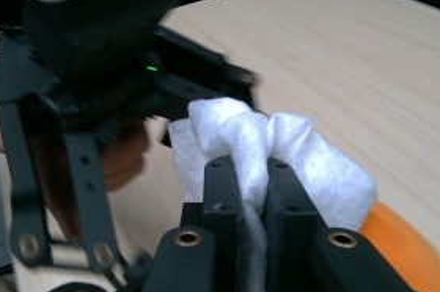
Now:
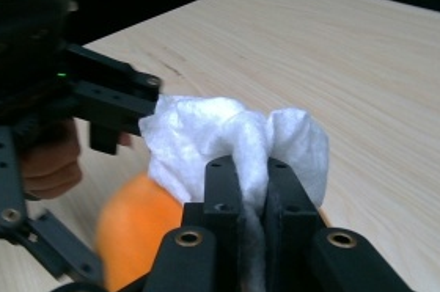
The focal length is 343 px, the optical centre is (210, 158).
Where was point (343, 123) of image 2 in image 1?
[406, 145]
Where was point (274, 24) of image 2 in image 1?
[327, 25]
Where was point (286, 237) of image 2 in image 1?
on the gripper
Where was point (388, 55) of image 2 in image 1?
out of view
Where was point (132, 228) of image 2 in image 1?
hidden
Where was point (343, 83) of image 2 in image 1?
[405, 101]
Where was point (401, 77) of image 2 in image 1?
out of view
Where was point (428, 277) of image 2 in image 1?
out of view
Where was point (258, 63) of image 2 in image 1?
[312, 66]
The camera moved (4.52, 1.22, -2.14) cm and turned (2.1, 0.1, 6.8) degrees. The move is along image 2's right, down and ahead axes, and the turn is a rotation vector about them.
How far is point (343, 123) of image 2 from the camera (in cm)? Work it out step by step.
Same point in image 1: (406, 145)
Lens distortion: small
With the camera's turn undone = (406, 145) rotated by (-2.1, -0.1, -6.8) degrees = (403, 135)
Parallax in x = 403 − 343 = 60 px
Pixels from centre = 403 − 210 = 193 px
Depth = (focal length × move right − pixels from centre × move ahead) / parallax = (343 × 4.52 − 193 × (-2.14)) / 60 = (1550.36 − (-413.02)) / 60 = 1963.38 / 60 = 32.7 cm
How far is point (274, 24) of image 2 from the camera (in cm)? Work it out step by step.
Same point in image 1: (327, 25)
Lens distortion: small
With the camera's turn undone = (327, 25) rotated by (-2.1, -0.1, -6.8) degrees = (309, 27)
Parallax in x = 309 − 274 = 35 px
Pixels from centre = 309 − 210 = 99 px
Depth = (focal length × move right − pixels from centre × move ahead) / parallax = (343 × 4.52 − 99 × (-2.14)) / 35 = (1550.36 − (-211.86)) / 35 = 1762.22 / 35 = 50.3 cm
